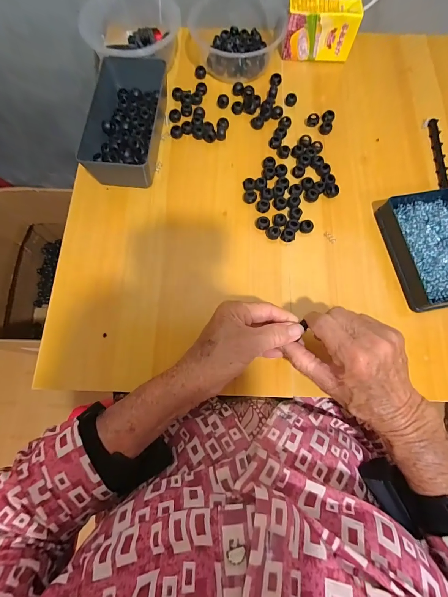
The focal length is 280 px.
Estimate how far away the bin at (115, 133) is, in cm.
39.6
